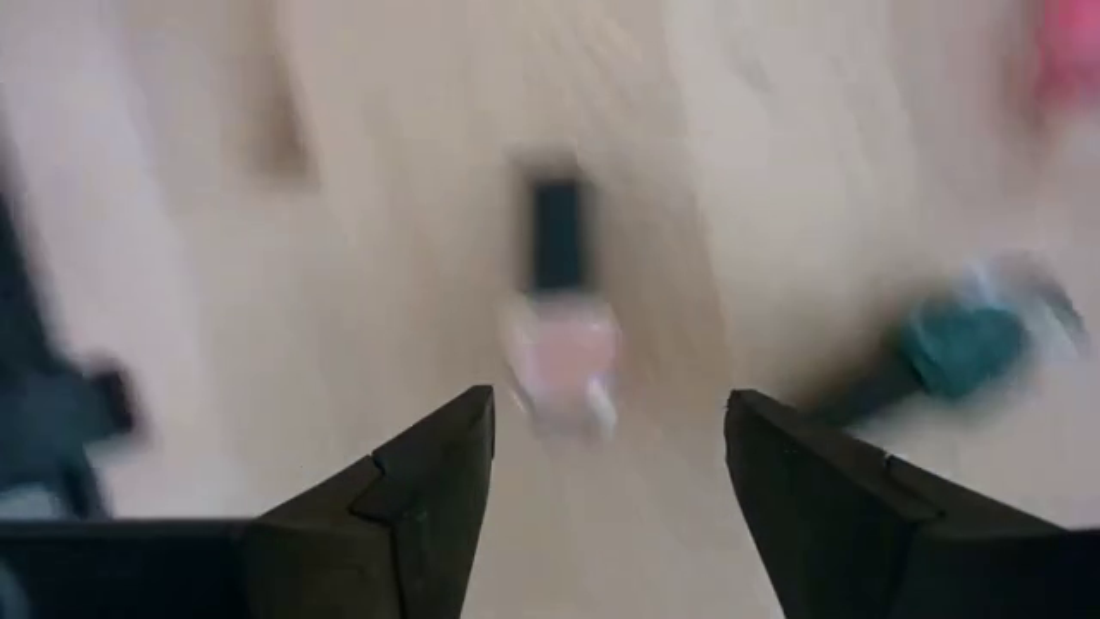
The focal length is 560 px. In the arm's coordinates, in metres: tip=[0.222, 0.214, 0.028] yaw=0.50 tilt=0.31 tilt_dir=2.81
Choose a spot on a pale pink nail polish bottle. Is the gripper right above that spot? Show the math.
Pale pink nail polish bottle: pixel (559, 318)
Where the gripper would land: (619, 372)
Offset right in the image ≈ -0.016 m
Offset up in the image ≈ 0.013 m
Image right, in the arm's axes = (cos(yaw), sin(yaw)) = (cos(0.50), sin(0.50)) = (0.878, 0.479)
Image up, in the arm's axes = (-sin(yaw), cos(yaw)) = (-0.479, 0.878)
Move = offset right · image right + offset up · image up = -0.016 · (0.878, 0.479) + 0.013 · (-0.479, 0.878) = (-0.020, 0.004) m
Target = tip + move = (0.222, 0.214) + (-0.020, 0.004) = (0.202, 0.218) m
Length of the move = √((-0.020)² + 0.004²) = 0.02040 m
Lined up (within 0.02 m)? 0.02040 ≥ 0.02, so no
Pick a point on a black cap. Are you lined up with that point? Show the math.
Black cap: pixel (559, 208)
Where the gripper would land: (619, 372)
Offset right in the image ≈ -0.016 m
Offset up in the image ≈ 0.040 m
Image right, in the arm's axes = (cos(yaw), sin(yaw)) = (cos(0.50), sin(0.50)) = (0.878, 0.479)
Image up, in the arm's axes = (-sin(yaw), cos(yaw)) = (-0.479, 0.878)
Move = offset right · image right + offset up · image up = -0.016 · (0.878, 0.479) + 0.040 · (-0.479, 0.878) = (-0.033, 0.027) m
Target = tip + move = (0.222, 0.214) + (-0.033, 0.027) = (0.189, 0.241) m
Length of the move = √((-0.033)² + 0.027²) = 0.043 m
Lined up (within 0.02 m)? 0.043 ≥ 0.02, so no
